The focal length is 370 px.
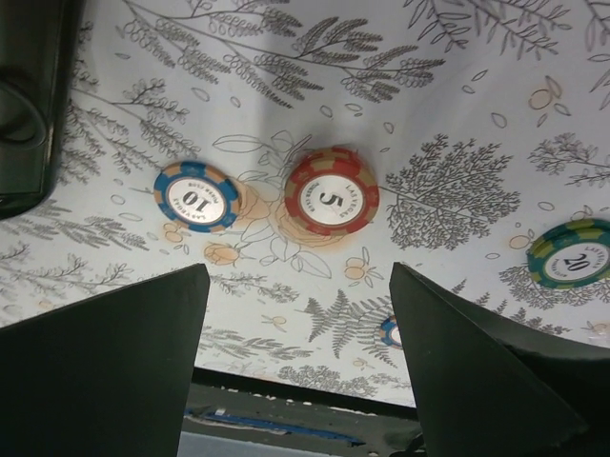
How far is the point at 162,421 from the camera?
9.9 centimetres

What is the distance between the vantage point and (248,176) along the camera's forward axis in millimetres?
164

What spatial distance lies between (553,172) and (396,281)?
0.08 meters

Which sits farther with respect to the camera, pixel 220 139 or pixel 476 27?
pixel 220 139

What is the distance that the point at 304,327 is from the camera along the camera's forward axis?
0.24 m

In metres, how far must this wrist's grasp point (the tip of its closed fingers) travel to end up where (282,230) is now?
0.04

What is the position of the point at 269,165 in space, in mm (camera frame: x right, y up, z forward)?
(-15, 28, 159)

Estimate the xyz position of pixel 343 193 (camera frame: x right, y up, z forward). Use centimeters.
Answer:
(1.7, 1.5, 15.4)

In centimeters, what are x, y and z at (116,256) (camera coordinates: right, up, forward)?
(-10.5, -1.5, 21.0)

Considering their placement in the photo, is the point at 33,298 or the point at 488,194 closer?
the point at 488,194

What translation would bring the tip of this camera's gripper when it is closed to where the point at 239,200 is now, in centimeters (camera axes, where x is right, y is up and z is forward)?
(-2.7, 3.1, 2.5)

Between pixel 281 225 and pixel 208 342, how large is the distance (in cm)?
13.2

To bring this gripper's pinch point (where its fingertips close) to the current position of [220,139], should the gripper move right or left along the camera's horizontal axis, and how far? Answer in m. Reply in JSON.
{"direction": "left", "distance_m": 0.032}

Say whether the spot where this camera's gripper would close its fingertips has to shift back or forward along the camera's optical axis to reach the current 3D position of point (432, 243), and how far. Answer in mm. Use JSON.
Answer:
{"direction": "forward", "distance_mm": 33}

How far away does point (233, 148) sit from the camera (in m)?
0.15

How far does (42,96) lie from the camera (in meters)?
0.13

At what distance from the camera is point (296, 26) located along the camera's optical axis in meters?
0.12

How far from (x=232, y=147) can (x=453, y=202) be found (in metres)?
0.10

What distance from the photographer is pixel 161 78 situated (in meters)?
0.14

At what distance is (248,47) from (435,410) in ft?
0.42

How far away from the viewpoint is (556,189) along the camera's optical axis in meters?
0.16

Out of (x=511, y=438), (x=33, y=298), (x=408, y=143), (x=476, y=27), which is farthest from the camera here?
(x=33, y=298)

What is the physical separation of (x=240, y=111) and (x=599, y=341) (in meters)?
0.25

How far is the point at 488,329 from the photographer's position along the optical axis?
8.3 centimetres

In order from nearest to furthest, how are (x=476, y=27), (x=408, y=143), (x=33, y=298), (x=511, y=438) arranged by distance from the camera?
(x=511, y=438) → (x=476, y=27) → (x=408, y=143) → (x=33, y=298)

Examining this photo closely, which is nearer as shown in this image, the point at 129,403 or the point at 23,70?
the point at 129,403

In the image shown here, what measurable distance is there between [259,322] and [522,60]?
0.20m
